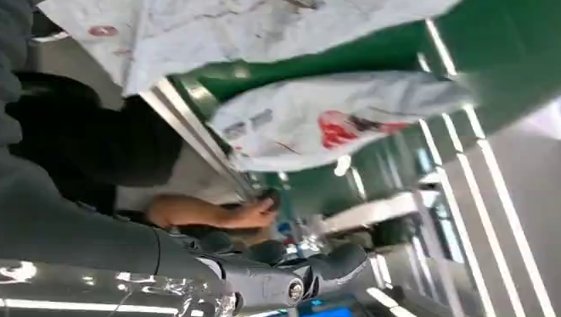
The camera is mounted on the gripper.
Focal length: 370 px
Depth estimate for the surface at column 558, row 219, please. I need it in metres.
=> 2.5 m
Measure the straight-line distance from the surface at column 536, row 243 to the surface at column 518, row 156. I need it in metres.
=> 0.6 m
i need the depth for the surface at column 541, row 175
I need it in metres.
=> 2.6 m
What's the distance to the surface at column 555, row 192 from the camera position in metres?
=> 2.6 m
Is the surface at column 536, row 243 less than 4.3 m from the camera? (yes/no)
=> yes
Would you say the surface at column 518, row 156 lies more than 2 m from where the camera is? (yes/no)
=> yes
